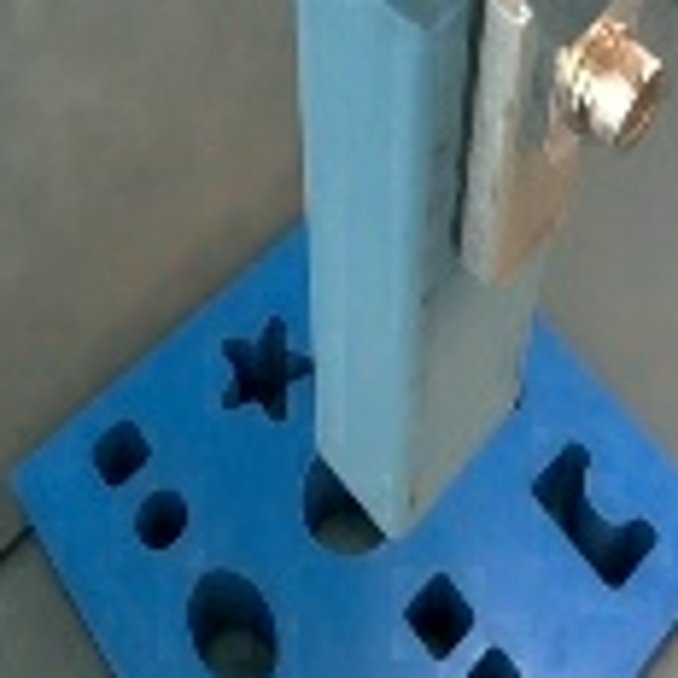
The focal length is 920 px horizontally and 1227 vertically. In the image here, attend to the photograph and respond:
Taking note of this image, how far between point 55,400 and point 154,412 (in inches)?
2.43

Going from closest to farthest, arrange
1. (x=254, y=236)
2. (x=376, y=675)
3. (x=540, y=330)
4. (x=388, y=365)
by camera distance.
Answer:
(x=388, y=365)
(x=376, y=675)
(x=540, y=330)
(x=254, y=236)

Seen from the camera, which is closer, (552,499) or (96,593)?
(96,593)

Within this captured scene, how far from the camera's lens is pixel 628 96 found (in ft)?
0.385

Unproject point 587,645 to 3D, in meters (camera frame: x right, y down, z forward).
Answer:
(0.102, 0.095, 0.372)

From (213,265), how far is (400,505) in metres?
0.323

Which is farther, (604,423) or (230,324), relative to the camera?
(230,324)

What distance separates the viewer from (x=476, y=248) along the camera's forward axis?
0.142m

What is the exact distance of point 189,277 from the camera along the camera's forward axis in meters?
0.492

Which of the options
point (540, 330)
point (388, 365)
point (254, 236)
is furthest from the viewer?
point (254, 236)

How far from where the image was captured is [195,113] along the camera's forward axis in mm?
483

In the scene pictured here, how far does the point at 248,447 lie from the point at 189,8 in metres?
0.179

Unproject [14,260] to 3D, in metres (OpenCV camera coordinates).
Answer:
(-0.153, -0.028, 0.439)

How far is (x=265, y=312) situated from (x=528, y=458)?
13.7cm

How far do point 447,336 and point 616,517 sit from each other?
10.32 inches

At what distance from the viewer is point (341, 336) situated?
0.571 feet

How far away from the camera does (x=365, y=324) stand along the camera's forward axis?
16.4 cm

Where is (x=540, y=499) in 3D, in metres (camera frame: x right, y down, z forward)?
(0.096, 0.057, 0.430)

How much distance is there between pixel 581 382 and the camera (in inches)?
16.93

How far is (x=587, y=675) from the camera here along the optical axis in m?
0.367

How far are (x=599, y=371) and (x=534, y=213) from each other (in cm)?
36.7

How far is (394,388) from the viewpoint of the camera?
165 mm

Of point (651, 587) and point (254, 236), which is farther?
point (254, 236)
